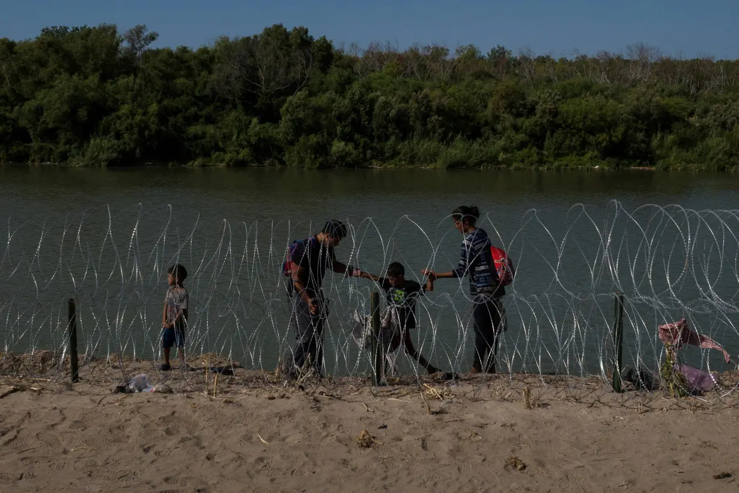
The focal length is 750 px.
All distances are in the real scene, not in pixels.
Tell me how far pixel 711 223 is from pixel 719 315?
9789 millimetres

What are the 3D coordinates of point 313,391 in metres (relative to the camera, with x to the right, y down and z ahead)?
(-0.42, 1.11, 5.75)

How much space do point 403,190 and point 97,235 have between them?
1400 cm

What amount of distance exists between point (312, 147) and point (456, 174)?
9.57 meters

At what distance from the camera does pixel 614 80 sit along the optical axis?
61.7m

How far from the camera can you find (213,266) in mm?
12172

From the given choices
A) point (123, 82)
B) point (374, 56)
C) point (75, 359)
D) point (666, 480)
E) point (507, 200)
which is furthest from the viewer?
point (374, 56)

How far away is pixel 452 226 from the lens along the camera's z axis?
1652 cm

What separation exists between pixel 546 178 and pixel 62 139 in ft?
89.9

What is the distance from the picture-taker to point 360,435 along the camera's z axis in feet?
16.3

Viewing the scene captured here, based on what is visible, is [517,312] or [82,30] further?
[82,30]

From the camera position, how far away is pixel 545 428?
16.8 ft

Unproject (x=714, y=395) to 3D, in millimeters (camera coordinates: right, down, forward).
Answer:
(2615, 1131, 5711)

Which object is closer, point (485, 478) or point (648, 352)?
point (485, 478)

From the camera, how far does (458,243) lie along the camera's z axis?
14.6 metres

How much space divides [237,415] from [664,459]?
111 inches

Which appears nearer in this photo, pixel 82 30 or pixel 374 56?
pixel 82 30

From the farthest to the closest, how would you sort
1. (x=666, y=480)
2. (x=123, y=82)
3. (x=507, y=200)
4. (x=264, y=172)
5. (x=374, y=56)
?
(x=374, y=56)
(x=123, y=82)
(x=264, y=172)
(x=507, y=200)
(x=666, y=480)

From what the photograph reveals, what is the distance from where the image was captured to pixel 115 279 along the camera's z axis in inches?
439

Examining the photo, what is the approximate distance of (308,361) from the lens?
19.7 feet

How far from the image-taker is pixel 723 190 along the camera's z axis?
28156 millimetres

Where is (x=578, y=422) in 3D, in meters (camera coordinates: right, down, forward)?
(1.45, 1.22, 5.22)

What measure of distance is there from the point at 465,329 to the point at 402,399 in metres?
1.36
